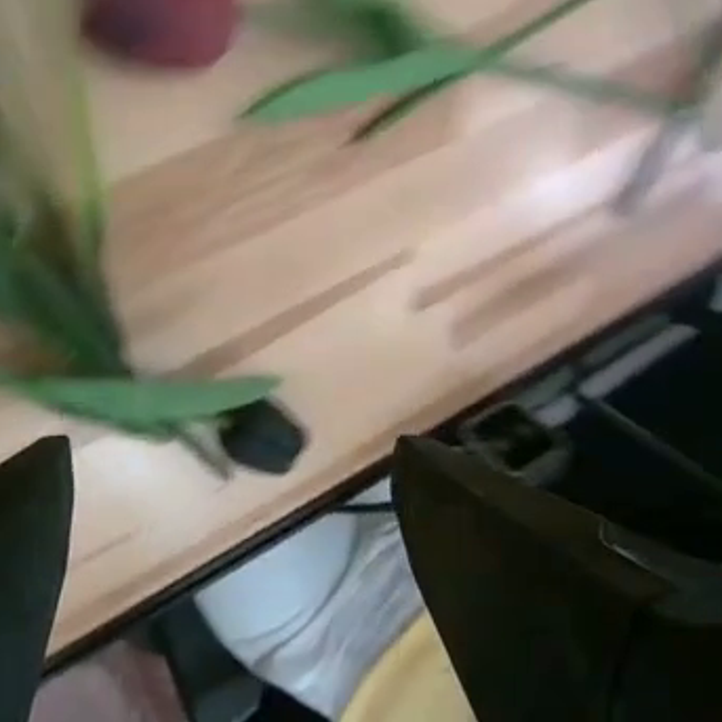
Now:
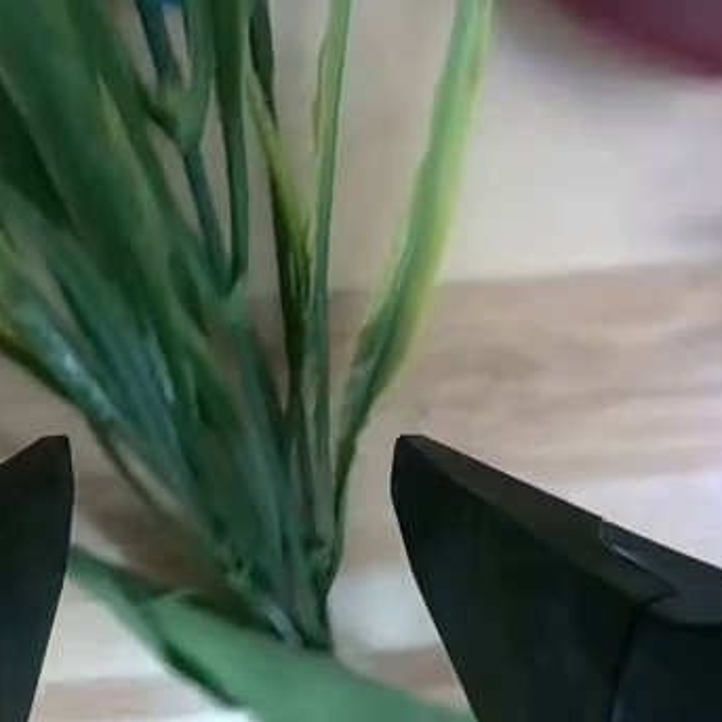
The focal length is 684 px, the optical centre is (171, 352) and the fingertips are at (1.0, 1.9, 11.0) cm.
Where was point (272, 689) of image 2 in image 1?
[116, 403]
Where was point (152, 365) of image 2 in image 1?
out of view
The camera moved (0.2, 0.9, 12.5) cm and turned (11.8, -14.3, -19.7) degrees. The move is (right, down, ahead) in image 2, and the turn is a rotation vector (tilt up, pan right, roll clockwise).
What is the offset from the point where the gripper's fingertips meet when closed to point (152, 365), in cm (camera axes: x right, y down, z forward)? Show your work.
Same point in image 1: out of view, so can't triangulate
Depth ≈ 12.5 cm
Right of the camera = (x - centre x) · depth / focal length = (152 - 171) · 12.5 / 684 = -0.3 cm
Down from the camera = (y - centre y) · depth / focal length = (365 - 352) · 12.5 / 684 = 0.2 cm
From the fingertips = (right, down, depth) - fingertips = (-0.3, 0.2, 12.5) - (1.0, 1.9, 11.0) = (-1.3, -1.7, 1.5) cm
Is that point where the fingertips would close? no
